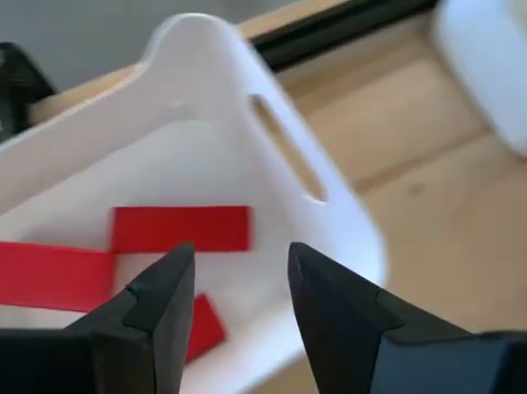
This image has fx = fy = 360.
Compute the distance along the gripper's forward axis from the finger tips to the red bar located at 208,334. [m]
0.056 m
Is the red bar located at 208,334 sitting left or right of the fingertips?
left
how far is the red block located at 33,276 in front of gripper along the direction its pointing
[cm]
4.9 cm
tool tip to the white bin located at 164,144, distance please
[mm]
128 mm
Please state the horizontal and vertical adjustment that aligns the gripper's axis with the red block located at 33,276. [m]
left 0.096 m, down 0.037 m
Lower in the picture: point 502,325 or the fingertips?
point 502,325
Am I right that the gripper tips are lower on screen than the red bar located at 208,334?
no
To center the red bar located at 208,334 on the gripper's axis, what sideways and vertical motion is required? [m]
left 0.014 m, down 0.077 m
